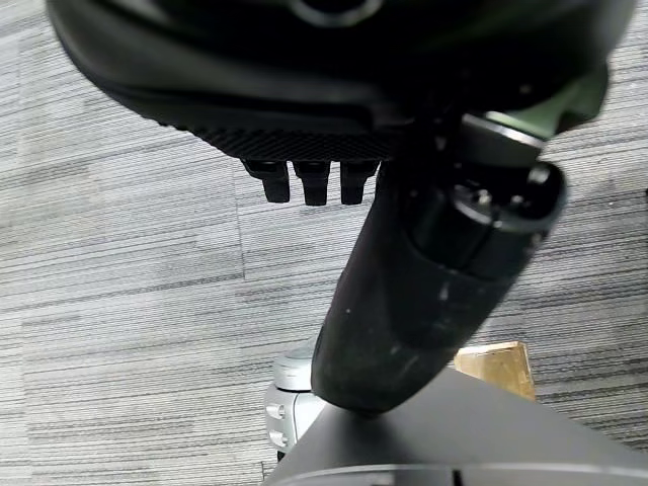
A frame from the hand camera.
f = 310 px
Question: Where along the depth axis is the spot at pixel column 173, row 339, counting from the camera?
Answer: about 59.3 centimetres

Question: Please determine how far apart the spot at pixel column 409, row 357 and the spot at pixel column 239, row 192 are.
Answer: about 59.5 centimetres

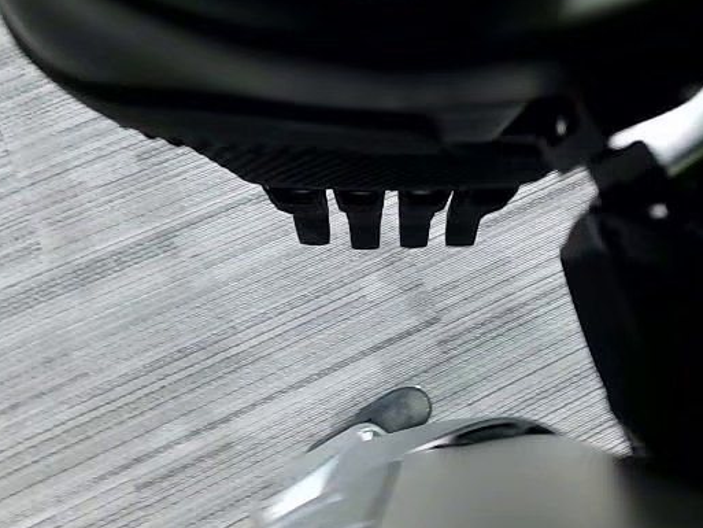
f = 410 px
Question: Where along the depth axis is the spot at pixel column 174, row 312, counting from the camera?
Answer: about 64.0 centimetres

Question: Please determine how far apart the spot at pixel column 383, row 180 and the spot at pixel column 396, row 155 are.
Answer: about 1.1 centimetres

